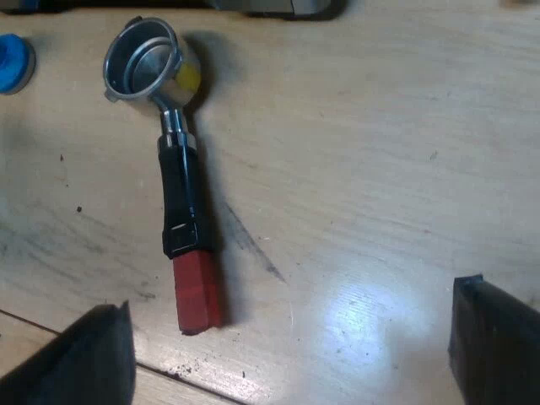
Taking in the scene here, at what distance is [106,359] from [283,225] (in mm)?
235

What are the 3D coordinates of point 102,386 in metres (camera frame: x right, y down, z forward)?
(-0.031, 0.031, 0.091)

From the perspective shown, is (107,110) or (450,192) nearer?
(450,192)

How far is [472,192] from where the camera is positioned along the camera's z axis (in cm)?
28.8

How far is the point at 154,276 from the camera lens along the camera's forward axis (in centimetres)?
35.0

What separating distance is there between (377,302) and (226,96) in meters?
0.173

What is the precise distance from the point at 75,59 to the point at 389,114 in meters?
0.259

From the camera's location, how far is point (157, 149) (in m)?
0.370

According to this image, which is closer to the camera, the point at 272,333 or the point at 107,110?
the point at 272,333

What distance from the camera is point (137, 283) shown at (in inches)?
13.93

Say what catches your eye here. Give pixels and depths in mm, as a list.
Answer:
- blue tamper (13, 63): 418 mm

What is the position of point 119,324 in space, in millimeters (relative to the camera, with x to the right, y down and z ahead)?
(-30, 21, 98)

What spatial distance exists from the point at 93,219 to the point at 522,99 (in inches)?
11.52

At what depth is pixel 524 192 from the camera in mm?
279

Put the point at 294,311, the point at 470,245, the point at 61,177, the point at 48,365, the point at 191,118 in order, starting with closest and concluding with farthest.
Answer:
the point at 48,365 → the point at 470,245 → the point at 294,311 → the point at 191,118 → the point at 61,177

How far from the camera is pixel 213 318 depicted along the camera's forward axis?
303mm

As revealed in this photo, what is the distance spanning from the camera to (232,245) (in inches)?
13.16

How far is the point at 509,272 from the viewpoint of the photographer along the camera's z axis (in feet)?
0.898
